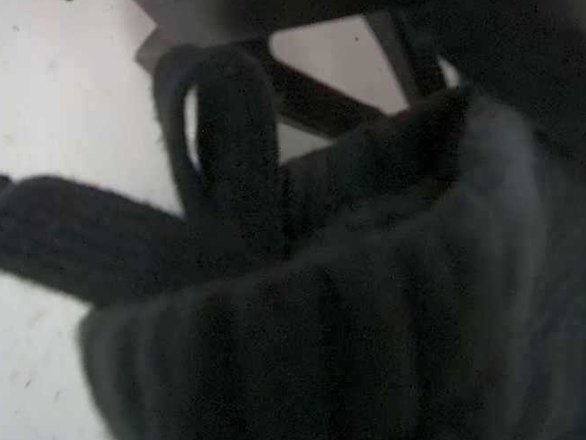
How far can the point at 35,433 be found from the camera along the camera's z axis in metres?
0.14

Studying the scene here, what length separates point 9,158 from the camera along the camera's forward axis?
0.16 metres

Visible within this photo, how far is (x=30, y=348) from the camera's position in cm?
14.8

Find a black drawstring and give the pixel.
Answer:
(54, 237)

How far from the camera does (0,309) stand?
0.15 m

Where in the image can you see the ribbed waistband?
(295, 337)
